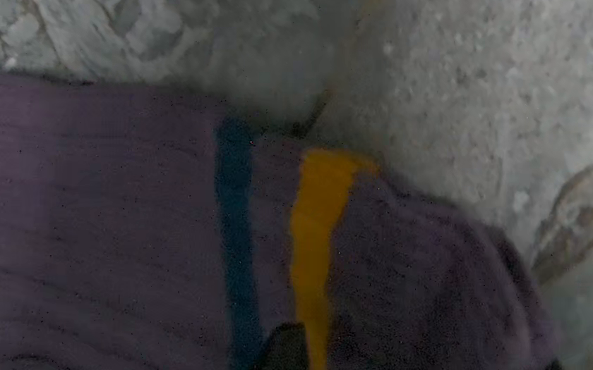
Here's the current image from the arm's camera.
**What distance is pixel (402, 321) from the camera at? Use m. No need to be exact.**
0.10 m

**Work out how far pixel (234, 223) is from the camera's viewpoint. Use m. No need to be exact.**
0.12 m

**distance pixel (524, 292) and pixel (315, 113)
Use m. No need to be exact.**
0.05 m

**Pixel (315, 113) — depth? Use m. No need to be exact.**
0.10 m

**Report the depth value at pixel (511, 127). Use m. No need to be exact.**
0.08 m

**From the camera's point of view, which is nearer: pixel (355, 179) or pixel (531, 44)?**
pixel (531, 44)

**Tell me the distance from the viewpoint to pixel (524, 292). Use m. No need to be exact.**
0.08 m

